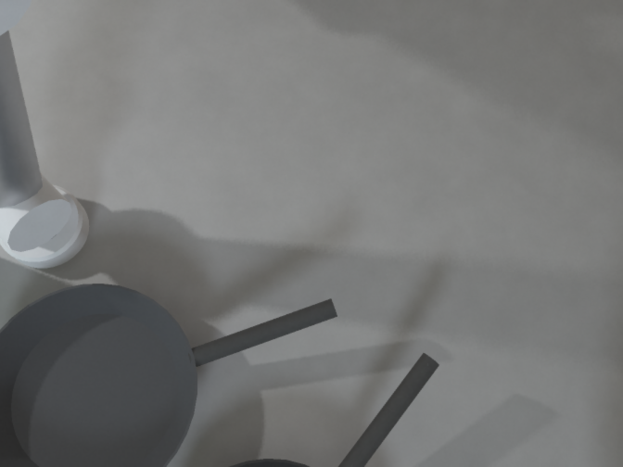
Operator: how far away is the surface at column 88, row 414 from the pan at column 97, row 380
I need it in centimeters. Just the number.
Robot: 3.8
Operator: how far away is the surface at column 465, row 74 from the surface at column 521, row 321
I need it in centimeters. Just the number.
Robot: 37.0
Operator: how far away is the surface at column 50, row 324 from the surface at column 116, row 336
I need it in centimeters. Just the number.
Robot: 7.6
